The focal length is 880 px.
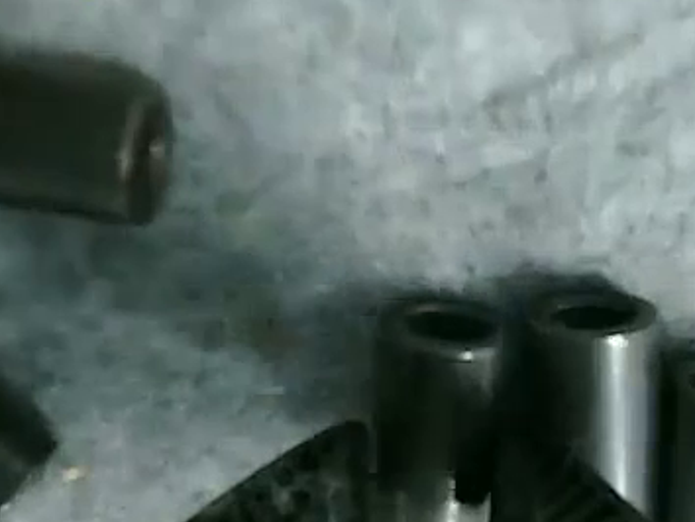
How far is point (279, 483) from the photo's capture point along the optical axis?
107mm

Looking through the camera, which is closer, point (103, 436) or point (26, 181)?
point (26, 181)

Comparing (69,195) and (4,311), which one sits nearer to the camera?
(69,195)

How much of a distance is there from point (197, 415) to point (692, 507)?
0.235 feet

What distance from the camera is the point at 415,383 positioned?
107mm

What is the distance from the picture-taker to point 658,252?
117mm

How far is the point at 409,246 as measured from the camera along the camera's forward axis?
0.397ft

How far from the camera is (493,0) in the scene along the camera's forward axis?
0.359 feet

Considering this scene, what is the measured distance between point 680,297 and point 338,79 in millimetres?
55

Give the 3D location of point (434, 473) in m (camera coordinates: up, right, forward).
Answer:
(-0.027, 0.011, 0.110)

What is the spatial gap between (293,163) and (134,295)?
0.030m

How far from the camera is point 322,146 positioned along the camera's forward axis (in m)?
0.118

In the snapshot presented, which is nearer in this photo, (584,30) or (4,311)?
(584,30)

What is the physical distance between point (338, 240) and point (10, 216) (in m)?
0.045

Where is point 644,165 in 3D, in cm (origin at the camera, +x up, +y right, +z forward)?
(1.3, 3.9, 11.3)

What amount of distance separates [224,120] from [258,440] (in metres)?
0.048

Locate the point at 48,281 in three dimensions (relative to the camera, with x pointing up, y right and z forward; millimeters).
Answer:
(-3, -42, 129)

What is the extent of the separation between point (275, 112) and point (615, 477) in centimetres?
6.4

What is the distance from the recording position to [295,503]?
0.345 feet

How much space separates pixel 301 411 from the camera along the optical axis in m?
0.132

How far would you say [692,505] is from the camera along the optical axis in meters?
0.113
